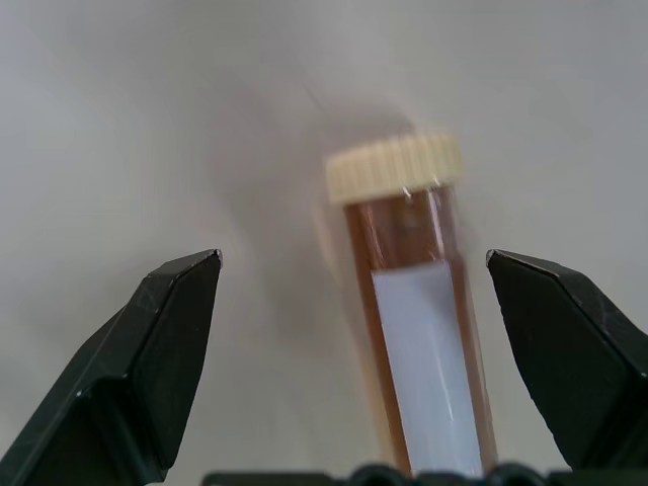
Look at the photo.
Question: Say the depth of the loose tube at pixel (x=420, y=335). A rough figure will do. Spell it out.
Answer: Ten centimetres

Question: I need to know: is point (x=166, y=462) nearer the camera than point (x=442, y=195) is?
Answer: Yes

Question: How far is point (x=259, y=287) from me, looking through this camera? A rough figure will do. Spell it out.
Answer: Twelve centimetres

Question: Compared with point (x=436, y=140), is point (x=340, y=337) farther from the camera?
Answer: Yes

Question: Give the depth of point (x=272, y=162) relative to the camera. A rough figure will do. Spell it out.
Answer: Twelve centimetres

Question: For the log: distance between the loose tube at pixel (x=420, y=335) and point (x=340, y=337)? A rough figure will do. Spell it out.
Answer: Three centimetres

